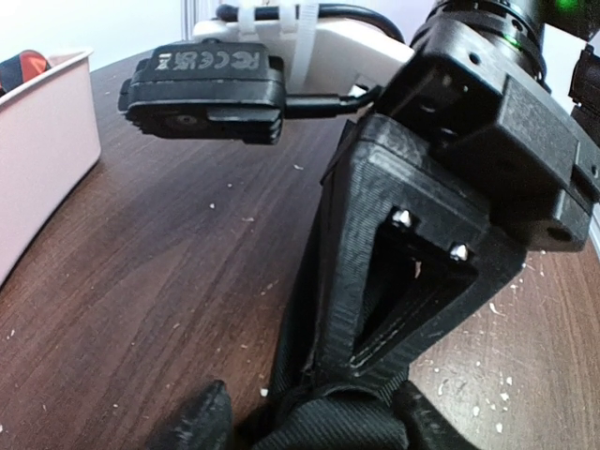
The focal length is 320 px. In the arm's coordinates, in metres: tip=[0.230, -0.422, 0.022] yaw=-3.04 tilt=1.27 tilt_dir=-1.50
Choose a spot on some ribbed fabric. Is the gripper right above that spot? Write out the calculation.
Ribbed fabric: at (328, 422)
Where the gripper would land: (308, 408)
Gap right in the picture ≈ 0.002 m
Gap up in the picture ≈ -0.013 m
Picture right, in the arm's axes = (cos(yaw), sin(yaw)) = (cos(-3.04), sin(-3.04)) = (-0.995, -0.101)
Picture up, in the arm's axes = (-sin(yaw), cos(yaw)) = (0.101, -0.995)
Move = gap right × picture right + gap up × picture up = 0.002 × (-0.995, -0.101) + (-0.013) × (0.101, -0.995) = (-0.003, 0.013) m
Target = tip + move = (0.230, -0.422) + (-0.003, 0.013) = (0.227, -0.409) m
Length of the move = √((-0.003)² + 0.013²) = 0.013 m
Lined up (within 0.02 m)? 0.013 < 0.02, so yes
